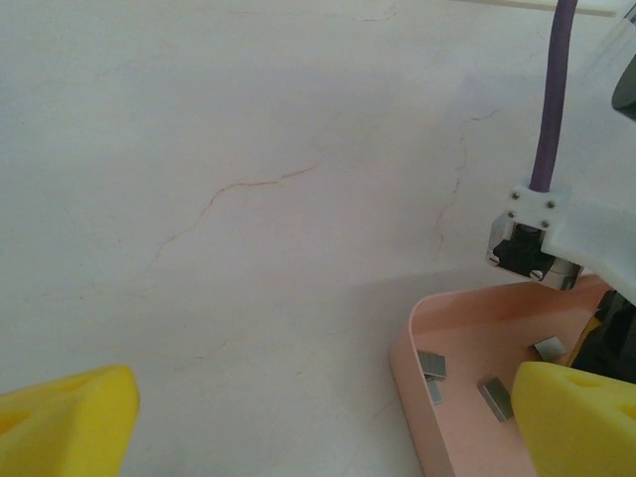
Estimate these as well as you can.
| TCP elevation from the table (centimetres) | 11.4 |
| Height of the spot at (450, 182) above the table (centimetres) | 0.0 |
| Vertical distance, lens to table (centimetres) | 20.9 |
